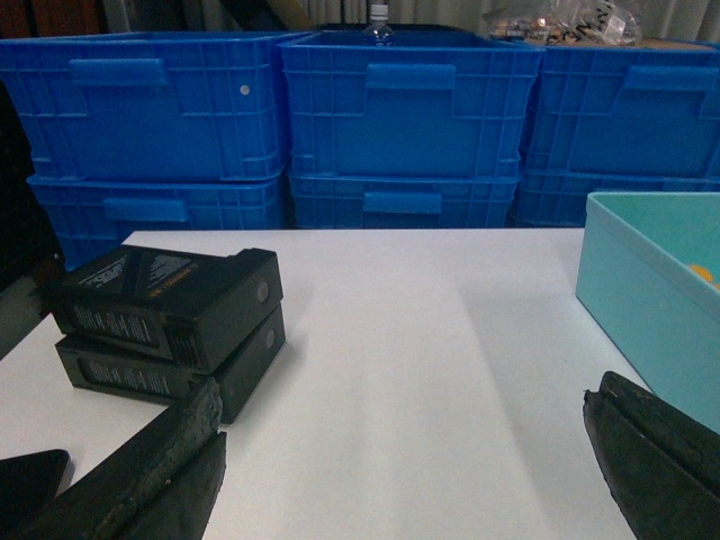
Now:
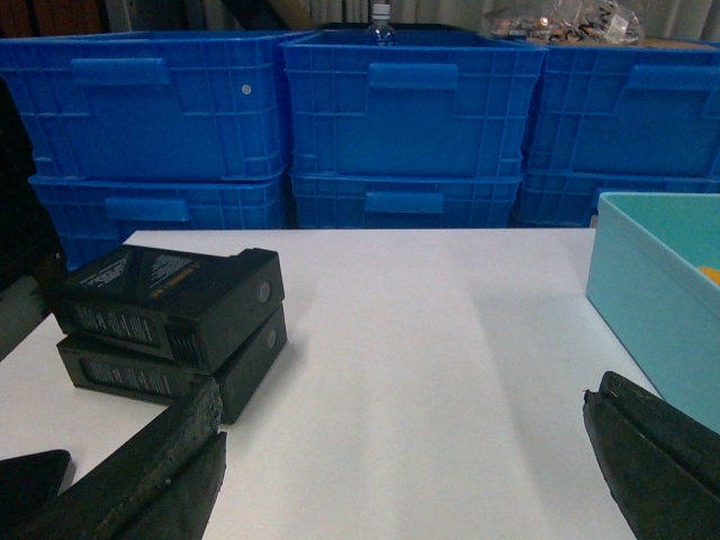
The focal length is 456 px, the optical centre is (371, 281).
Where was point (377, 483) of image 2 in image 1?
[375, 482]
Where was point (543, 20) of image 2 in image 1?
[541, 21]
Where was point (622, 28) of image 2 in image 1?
[619, 29]
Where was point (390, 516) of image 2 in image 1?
[388, 515]
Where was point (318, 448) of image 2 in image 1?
[317, 447]
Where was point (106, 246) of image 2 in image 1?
[104, 247]
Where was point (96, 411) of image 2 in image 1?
[95, 411]
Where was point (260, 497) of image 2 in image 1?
[258, 496]
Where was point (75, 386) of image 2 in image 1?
[74, 386]
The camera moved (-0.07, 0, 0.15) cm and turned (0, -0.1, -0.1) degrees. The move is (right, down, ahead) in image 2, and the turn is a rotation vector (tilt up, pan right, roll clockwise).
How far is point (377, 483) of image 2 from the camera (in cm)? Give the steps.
Same point in image 1: (375, 482)
Lens distortion: small
With the camera's turn undone = (375, 482) rotated by (0, 0.1, 0.1) degrees = (375, 482)
Shift in x = 375 - 377 = -2 px, too small to triangulate
Depth by eye: about 26.2 cm
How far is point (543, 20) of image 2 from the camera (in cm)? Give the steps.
Same point in image 1: (541, 21)
Lens distortion: small
With the camera's turn undone = (541, 21) rotated by (0, 0.1, 0.1) degrees = (542, 21)
Shift in x = 542 - 543 = -1 px, too small to triangulate
Depth by eye: about 71.0 cm
